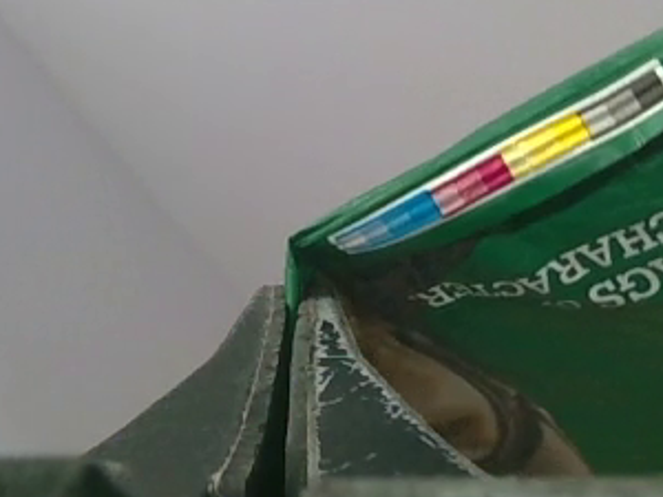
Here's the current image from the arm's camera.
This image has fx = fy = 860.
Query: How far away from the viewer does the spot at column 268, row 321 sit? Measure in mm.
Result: Around 122 millimetres.
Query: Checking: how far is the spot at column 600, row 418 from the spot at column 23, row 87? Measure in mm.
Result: The distance is about 556 millimetres.
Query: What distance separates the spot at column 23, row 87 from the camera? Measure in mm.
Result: Around 614 millimetres.
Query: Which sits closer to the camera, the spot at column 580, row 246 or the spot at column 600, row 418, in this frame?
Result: The spot at column 580, row 246 is closer.
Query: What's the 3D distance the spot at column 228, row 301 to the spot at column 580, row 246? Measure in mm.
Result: It comes to 610 millimetres.
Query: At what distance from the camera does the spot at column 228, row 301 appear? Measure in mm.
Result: Looks like 726 millimetres.
